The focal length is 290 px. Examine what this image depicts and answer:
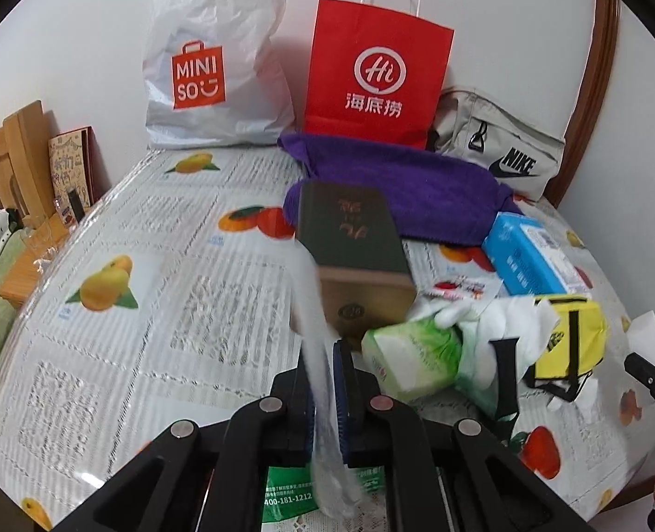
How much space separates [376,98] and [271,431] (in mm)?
488

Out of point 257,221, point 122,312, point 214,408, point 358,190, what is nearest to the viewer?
point 214,408

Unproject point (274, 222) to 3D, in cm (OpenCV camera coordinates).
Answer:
(-5.5, -4.6, 29.3)

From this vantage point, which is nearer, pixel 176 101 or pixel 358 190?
pixel 358 190

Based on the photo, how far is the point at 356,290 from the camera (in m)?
0.17

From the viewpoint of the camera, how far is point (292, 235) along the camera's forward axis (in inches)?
11.07

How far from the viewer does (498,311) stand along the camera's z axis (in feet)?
0.66

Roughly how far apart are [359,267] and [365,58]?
388 millimetres

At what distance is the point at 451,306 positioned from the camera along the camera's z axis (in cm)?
18.5

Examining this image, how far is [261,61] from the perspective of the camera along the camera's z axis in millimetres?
316

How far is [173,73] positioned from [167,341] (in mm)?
379

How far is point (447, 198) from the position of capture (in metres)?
0.39

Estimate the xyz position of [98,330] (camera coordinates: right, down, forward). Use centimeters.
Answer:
(-18.2, 5.0, 16.8)

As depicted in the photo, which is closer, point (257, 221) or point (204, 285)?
point (204, 285)

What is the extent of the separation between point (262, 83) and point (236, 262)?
0.28 m

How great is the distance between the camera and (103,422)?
12.3 cm

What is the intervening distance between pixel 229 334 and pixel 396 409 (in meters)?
0.15

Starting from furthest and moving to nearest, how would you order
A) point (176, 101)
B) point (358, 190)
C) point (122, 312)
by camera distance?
point (176, 101) > point (358, 190) > point (122, 312)

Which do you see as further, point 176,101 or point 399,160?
point 399,160

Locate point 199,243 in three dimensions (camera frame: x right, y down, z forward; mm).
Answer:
(-123, -22, 255)

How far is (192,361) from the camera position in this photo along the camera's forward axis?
0.17m

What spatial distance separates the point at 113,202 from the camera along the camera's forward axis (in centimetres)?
28.5

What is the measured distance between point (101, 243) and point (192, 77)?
25.8 centimetres
